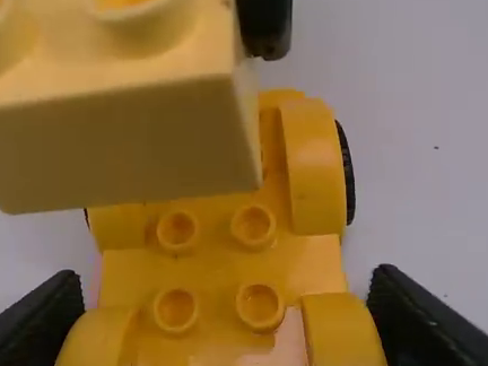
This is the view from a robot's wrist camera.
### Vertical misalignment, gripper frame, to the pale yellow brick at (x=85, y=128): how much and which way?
0.055 meters up

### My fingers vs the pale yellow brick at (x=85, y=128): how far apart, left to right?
0.014 meters left

